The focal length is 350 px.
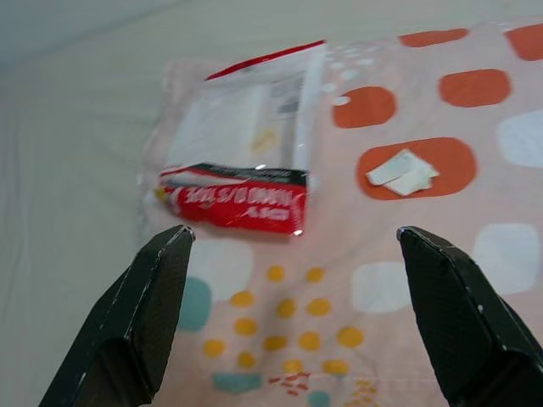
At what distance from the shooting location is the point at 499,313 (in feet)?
0.226

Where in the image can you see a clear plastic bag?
[247, 144]

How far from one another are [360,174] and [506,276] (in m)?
0.110

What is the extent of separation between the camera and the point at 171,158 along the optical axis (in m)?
0.279

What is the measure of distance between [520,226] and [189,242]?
205mm

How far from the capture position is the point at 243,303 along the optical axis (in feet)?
0.801

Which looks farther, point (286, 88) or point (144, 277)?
point (286, 88)

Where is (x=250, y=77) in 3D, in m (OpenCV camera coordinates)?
(-0.020, -0.110, 0.310)

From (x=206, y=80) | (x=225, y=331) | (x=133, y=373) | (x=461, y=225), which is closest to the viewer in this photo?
(x=133, y=373)

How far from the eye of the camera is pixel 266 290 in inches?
9.50

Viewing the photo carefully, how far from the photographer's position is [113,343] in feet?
0.209

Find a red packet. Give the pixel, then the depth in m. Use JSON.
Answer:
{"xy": [236, 201], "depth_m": 0.238}

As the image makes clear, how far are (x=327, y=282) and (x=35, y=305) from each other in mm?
398

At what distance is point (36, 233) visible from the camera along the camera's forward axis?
488 millimetres

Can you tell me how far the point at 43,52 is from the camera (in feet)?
2.490

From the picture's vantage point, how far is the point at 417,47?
0.310 meters

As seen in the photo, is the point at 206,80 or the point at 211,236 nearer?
the point at 211,236

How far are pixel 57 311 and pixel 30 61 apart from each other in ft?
2.031

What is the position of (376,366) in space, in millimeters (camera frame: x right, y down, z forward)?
(67, 108, 219)
